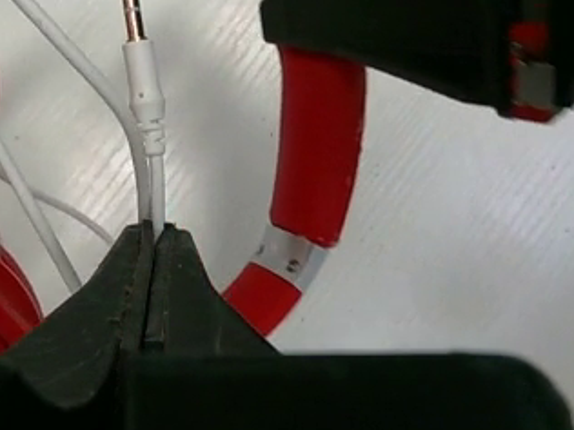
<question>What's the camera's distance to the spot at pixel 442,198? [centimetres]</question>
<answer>37.2 centimetres</answer>
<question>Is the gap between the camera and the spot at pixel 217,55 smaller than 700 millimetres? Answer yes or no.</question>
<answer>yes</answer>
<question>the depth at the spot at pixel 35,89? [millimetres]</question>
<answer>325 millimetres</answer>
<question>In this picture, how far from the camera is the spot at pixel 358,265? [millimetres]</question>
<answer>359 millimetres</answer>
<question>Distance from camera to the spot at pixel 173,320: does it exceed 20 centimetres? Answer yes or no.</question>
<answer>no</answer>
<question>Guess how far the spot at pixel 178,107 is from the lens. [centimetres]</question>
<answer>34.2 centimetres</answer>
